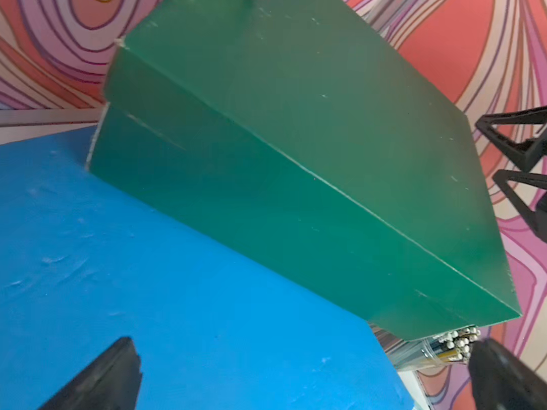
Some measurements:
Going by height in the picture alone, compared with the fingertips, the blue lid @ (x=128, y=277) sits higher.
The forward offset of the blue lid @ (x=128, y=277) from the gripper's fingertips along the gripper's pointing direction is 0.111 m.
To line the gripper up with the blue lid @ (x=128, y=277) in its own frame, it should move 0.117 m left and 0.079 m down.
